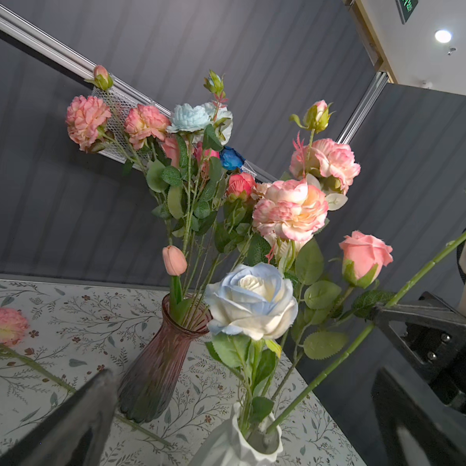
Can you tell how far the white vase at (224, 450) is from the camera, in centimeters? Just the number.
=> 30.1
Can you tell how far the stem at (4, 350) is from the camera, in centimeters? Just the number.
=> 44.7
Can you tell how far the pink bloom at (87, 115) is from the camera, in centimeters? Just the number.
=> 38.2
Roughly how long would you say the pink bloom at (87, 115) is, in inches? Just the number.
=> 2.7
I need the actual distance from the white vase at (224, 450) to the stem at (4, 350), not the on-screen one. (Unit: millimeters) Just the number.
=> 419
